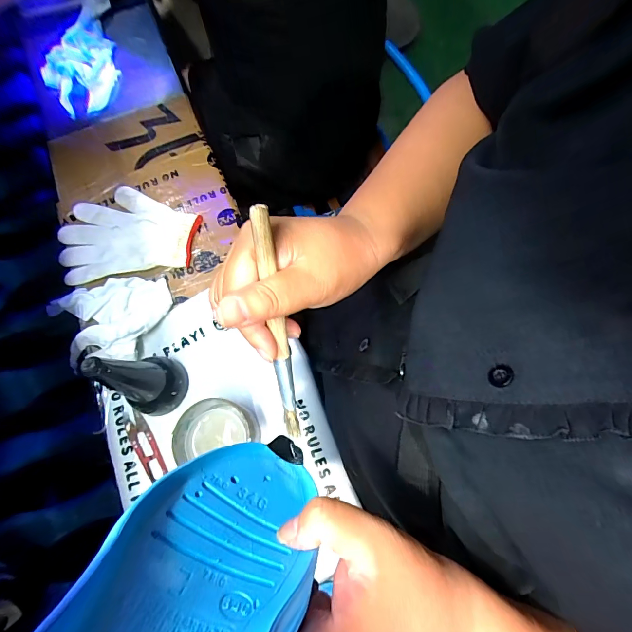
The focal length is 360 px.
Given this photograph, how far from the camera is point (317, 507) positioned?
184 mm

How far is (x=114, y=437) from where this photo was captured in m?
0.428

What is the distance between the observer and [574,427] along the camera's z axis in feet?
0.496

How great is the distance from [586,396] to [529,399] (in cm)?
2.2

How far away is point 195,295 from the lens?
0.486 m

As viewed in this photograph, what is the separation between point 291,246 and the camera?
0.206m

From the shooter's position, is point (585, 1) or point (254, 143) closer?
point (585, 1)

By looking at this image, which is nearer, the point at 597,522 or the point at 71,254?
the point at 597,522

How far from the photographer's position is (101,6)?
681 millimetres

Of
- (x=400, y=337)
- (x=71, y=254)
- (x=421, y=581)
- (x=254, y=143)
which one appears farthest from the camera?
(x=254, y=143)

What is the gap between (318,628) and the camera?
15.6cm

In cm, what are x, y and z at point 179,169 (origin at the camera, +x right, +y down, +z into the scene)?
(-21.1, -22.7, 55.5)

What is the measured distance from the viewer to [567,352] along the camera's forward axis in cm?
16.9

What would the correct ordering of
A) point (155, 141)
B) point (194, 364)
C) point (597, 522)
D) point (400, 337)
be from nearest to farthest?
point (597, 522) < point (400, 337) < point (194, 364) < point (155, 141)

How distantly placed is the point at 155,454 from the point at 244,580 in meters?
0.303

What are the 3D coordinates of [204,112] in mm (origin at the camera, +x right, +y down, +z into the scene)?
(-227, -416, 734)

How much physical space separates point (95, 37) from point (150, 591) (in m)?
0.845

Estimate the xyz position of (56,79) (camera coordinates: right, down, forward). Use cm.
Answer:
(-45.5, -41.4, 62.8)

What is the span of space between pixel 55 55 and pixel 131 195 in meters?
0.321

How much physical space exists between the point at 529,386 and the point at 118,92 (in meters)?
0.762

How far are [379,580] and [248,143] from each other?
66.3 centimetres

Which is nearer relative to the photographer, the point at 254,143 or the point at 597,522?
the point at 597,522

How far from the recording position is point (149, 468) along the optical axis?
0.412 meters
